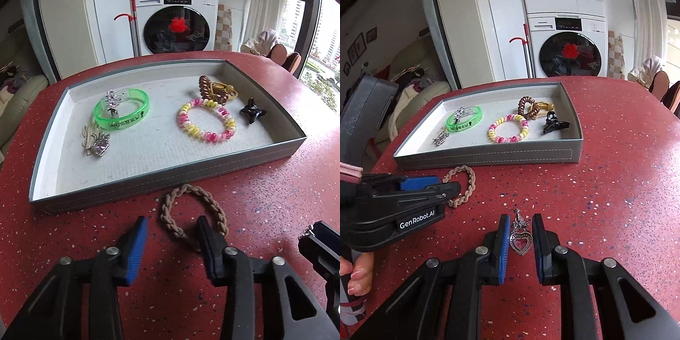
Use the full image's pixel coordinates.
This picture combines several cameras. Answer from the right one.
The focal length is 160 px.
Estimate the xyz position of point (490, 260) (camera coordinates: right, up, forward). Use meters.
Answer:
(-0.010, -0.044, 0.070)

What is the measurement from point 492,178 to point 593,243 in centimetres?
13.4

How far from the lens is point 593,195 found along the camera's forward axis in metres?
0.152

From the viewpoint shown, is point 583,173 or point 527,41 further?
point 527,41

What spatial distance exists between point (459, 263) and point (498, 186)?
126 mm

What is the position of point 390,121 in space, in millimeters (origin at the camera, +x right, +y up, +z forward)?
(-823, 341, 858)

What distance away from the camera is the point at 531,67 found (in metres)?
0.961

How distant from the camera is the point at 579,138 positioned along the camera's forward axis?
6.69 inches

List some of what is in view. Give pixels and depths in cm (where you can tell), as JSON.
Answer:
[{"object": "grey tray", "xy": [487, 157], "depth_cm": 19.7}, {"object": "washing machine", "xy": [566, 48], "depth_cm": 91.3}, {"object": "red speckled table", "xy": [642, 183], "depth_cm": 14.6}, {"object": "silver heart pendant", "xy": [521, 239], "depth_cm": 11.6}, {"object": "braided brown bracelet", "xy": [463, 187]}]

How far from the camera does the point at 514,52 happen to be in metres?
1.057

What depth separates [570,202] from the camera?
6.03 inches

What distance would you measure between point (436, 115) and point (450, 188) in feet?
0.868

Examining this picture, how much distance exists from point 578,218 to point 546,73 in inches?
50.94

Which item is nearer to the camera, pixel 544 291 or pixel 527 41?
pixel 544 291

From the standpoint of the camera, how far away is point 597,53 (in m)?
0.859

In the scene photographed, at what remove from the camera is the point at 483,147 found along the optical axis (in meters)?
0.184

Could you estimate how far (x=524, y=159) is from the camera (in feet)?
0.630

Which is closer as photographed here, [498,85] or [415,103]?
[498,85]
